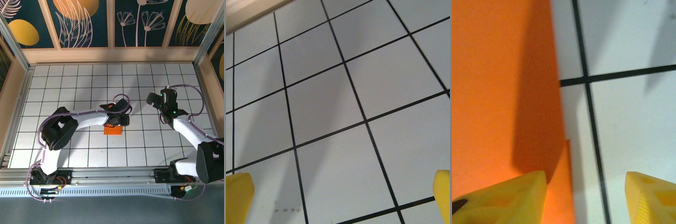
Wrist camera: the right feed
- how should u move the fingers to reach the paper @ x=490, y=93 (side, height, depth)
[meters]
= left: 0.048; up: 0.040; forward: 0.019
